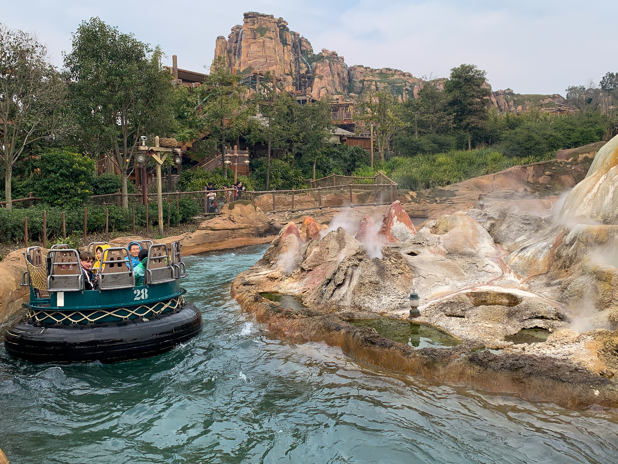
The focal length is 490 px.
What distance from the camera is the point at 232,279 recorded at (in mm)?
14338

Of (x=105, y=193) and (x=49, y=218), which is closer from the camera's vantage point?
(x=49, y=218)

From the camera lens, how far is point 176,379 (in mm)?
7407

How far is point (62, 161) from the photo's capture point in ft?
57.3

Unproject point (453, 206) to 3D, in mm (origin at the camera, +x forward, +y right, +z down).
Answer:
(26243, 7764, -1390)

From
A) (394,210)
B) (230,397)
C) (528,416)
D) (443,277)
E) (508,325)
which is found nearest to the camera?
(528,416)

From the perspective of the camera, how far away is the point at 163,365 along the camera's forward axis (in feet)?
25.9

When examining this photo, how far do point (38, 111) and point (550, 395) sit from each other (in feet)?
58.7

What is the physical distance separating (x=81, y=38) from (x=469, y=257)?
52.3ft

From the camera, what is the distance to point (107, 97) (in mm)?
18430

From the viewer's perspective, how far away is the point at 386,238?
42.0ft

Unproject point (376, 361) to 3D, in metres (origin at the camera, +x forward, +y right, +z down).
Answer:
(7.46, 1.03, 1.97)

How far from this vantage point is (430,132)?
123 ft

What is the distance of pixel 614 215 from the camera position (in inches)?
375

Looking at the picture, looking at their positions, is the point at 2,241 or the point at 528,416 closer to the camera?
the point at 528,416

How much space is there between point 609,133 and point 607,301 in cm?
2528

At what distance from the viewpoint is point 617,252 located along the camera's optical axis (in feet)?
27.5

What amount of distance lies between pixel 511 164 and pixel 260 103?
16.6 m

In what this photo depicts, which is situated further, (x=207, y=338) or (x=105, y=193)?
(x=105, y=193)

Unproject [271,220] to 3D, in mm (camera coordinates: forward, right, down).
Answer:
(23985, -1823, -569)

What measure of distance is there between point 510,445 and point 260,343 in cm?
457

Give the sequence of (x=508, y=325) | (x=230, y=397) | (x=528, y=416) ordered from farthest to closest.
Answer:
(x=508, y=325) > (x=230, y=397) > (x=528, y=416)

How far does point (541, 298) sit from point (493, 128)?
30987 mm
